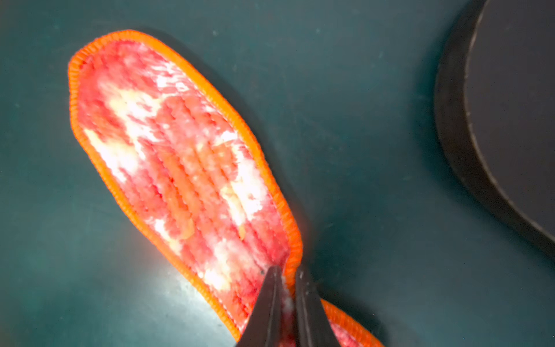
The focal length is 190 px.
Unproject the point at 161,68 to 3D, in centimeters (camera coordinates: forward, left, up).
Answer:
(9.5, 6.0, 4.6)

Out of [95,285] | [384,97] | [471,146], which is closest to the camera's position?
[471,146]

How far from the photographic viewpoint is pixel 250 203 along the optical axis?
0.305 feet

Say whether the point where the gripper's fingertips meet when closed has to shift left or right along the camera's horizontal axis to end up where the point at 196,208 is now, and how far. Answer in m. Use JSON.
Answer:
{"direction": "left", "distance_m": 0.044}

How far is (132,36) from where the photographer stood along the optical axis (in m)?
0.096

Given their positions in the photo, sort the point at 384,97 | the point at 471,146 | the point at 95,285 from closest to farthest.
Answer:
the point at 471,146
the point at 384,97
the point at 95,285

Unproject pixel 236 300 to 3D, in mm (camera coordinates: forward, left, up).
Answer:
(95, 23, -60)

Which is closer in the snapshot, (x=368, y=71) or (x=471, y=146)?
(x=471, y=146)

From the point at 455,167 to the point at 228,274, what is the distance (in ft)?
0.371

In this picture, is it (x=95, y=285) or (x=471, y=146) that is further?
(x=95, y=285)

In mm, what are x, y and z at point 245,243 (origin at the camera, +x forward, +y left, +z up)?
(93, 18, -33)

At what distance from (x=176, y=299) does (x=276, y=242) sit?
68 mm

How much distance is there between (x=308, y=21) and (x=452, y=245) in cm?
12.1

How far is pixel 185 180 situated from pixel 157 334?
3.37 inches

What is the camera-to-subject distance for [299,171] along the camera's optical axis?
9.8 cm

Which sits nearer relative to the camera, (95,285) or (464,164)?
(464,164)

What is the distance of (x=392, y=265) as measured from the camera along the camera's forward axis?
0.309 ft

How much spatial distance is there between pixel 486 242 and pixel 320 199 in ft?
0.253

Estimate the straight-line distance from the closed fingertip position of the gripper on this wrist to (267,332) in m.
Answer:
0.037

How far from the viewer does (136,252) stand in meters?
0.109

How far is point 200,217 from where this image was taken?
0.319 feet

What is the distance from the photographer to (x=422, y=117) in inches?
3.57

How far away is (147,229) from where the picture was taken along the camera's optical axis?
101 millimetres

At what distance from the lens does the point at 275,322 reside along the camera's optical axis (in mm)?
68

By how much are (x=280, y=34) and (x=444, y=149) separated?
0.301 feet

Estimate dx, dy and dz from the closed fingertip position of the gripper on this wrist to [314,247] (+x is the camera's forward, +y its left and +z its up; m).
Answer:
(0.003, -0.015, 0.014)

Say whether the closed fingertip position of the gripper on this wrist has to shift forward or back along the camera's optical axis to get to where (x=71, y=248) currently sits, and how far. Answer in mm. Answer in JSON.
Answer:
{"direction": "forward", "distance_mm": 18}
